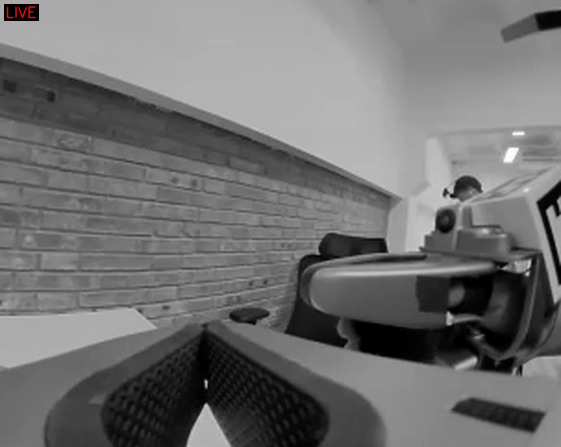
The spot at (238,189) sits 44.9 inches from the camera.
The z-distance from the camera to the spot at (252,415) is 3.4 inches.
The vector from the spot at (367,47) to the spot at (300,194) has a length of 53.6 inches.
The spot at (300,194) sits 60.4 inches from the camera.
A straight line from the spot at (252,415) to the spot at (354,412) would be 1.6 inches long.
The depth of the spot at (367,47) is 75.7 inches.
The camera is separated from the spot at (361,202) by 90.4 inches.
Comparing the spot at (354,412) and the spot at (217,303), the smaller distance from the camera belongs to the spot at (354,412).
